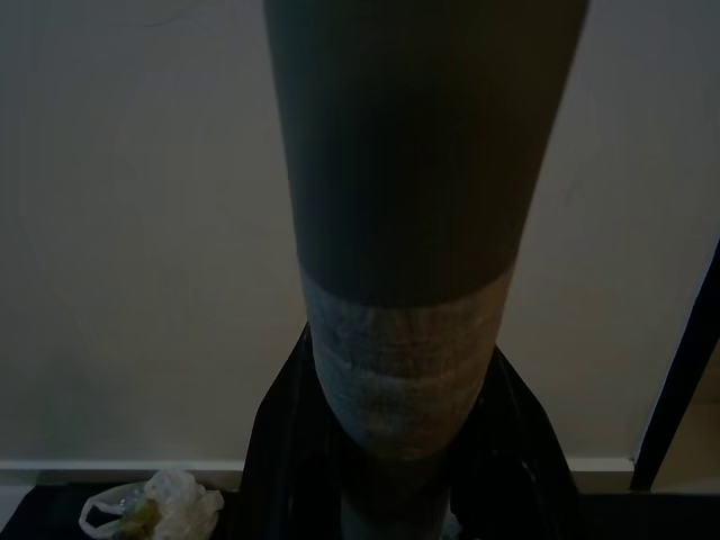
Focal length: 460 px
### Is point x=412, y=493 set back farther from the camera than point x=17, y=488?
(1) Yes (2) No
(2) No

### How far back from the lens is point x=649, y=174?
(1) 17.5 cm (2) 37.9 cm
(2) 37.9 cm

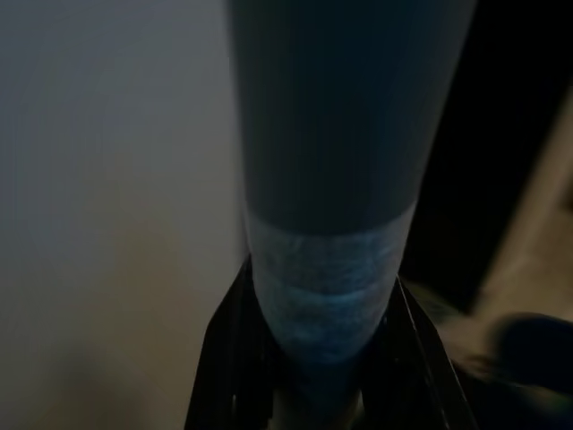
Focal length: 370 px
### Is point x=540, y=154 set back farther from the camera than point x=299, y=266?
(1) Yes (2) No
(1) Yes

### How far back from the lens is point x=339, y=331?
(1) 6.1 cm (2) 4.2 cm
(1) 6.1 cm

